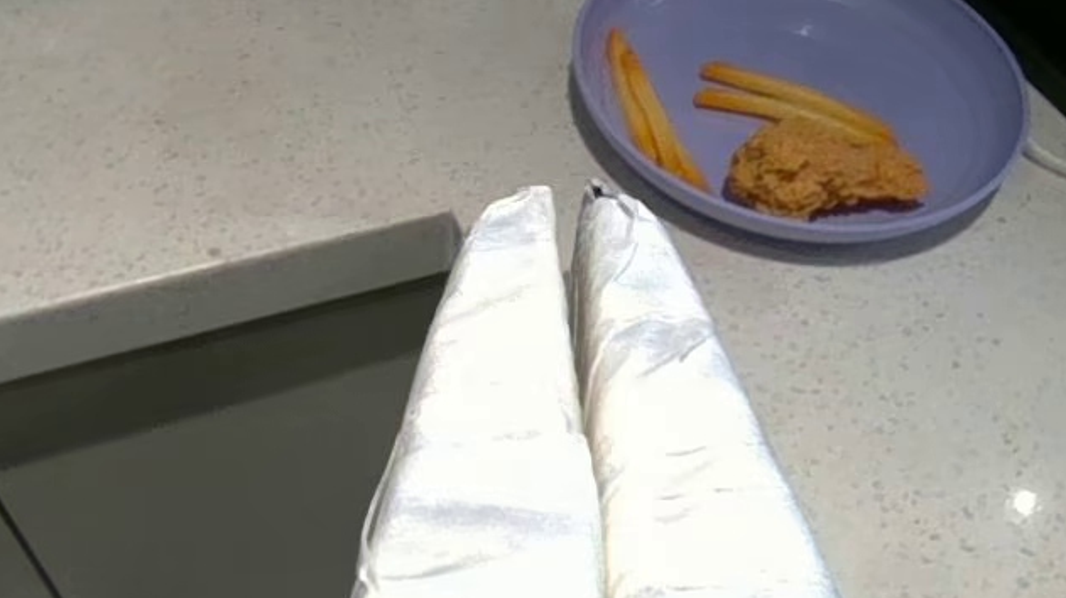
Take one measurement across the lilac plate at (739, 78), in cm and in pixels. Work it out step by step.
True span ≈ 19.5 cm
Endpoints: (575, 44), (1027, 138)
Apparent span = √((1027 - 575)² + (138 - 44)²) = 462 px
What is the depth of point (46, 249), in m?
0.431
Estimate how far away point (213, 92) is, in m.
0.489
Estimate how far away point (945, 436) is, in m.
0.391
